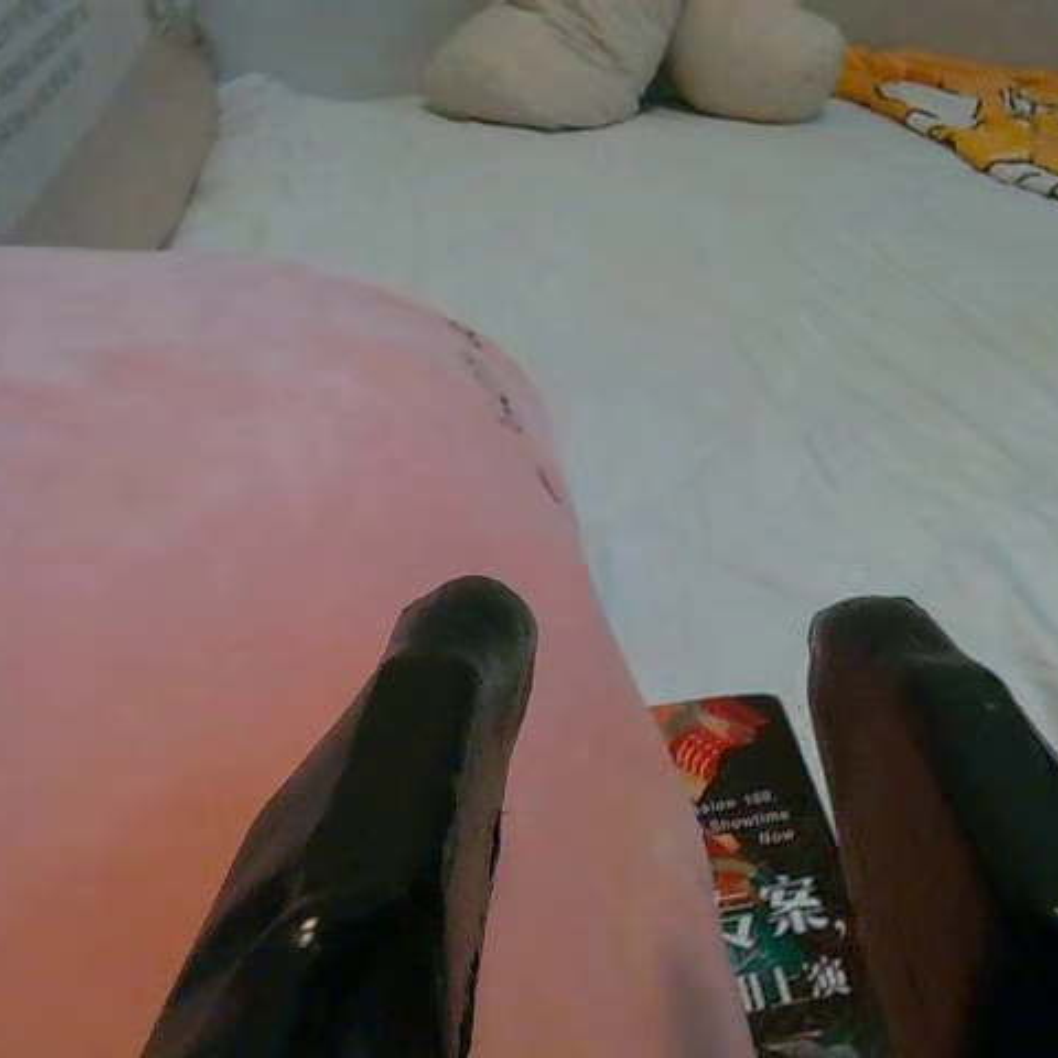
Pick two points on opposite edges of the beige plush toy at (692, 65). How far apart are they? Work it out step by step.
True span ≈ 44.6 cm
Edges: (430, 65), (840, 65)
Span in pixels = 840 - 430 = 410 px
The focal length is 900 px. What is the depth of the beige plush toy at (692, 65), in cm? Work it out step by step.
Depth = focal length × true span / span in pixels = 900 × 44.6 / 410 = 97.9 cm
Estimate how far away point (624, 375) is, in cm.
50.3
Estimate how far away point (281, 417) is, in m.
0.185
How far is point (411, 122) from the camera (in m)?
0.882
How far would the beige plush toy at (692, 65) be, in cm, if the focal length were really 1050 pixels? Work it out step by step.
Depth = focal length × true span / span in pixels = 1050 × 44.6 / 410 = 114.2 cm
